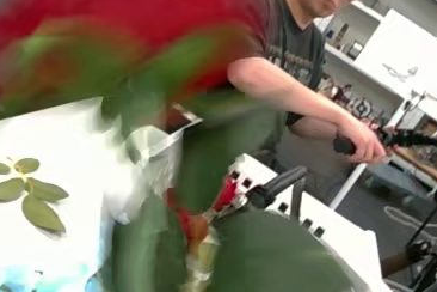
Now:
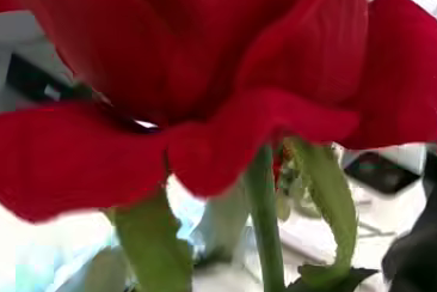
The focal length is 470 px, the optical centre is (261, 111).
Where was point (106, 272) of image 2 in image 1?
out of view
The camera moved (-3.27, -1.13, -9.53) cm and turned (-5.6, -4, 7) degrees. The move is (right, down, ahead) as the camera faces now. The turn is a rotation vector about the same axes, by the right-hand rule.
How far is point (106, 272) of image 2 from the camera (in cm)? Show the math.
In image 1: out of view, so can't triangulate
Estimated depth ≈ 41.6 cm
